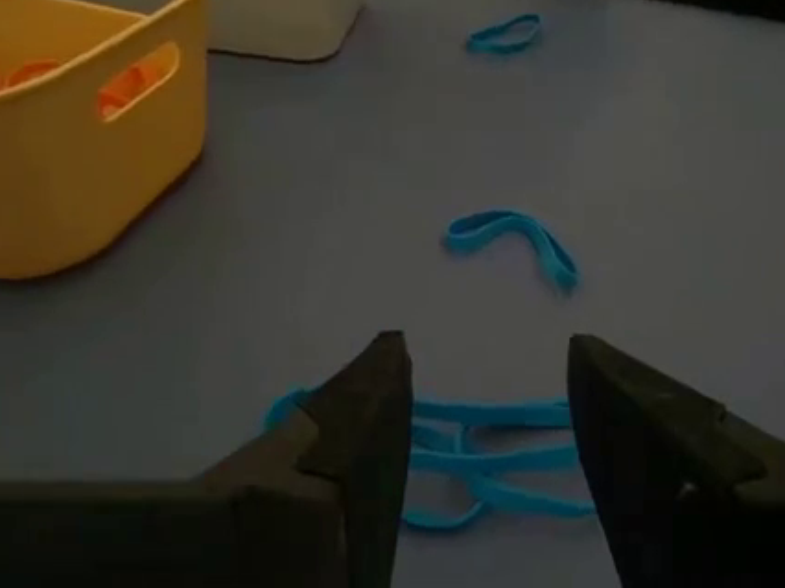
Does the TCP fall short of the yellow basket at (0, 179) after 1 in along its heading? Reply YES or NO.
YES
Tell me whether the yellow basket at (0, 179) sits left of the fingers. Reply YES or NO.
YES
